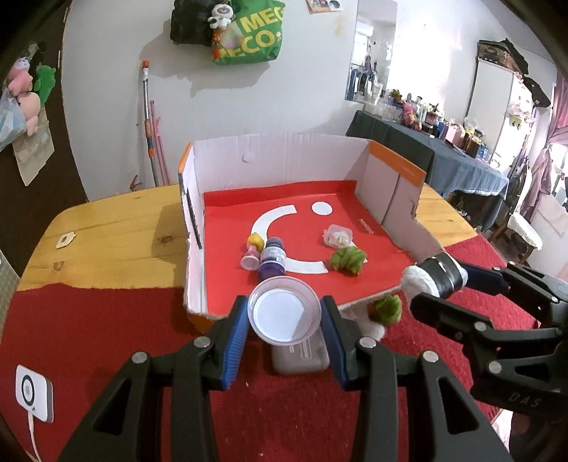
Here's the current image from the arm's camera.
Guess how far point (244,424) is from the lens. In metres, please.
Roughly 0.129 m from the viewpoint.
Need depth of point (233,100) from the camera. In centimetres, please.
About 96.6 cm from the camera.
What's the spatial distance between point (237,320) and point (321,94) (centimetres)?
Looks like 135.0 cm.
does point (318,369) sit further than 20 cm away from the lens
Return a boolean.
false
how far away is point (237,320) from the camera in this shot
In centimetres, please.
The depth is 9.5 cm.
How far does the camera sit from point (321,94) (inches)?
I'd say 41.2 in.
